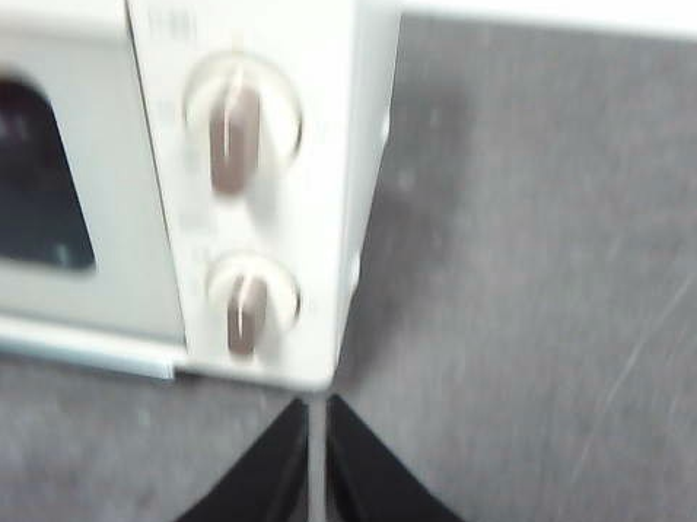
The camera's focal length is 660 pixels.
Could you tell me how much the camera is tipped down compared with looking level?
43°
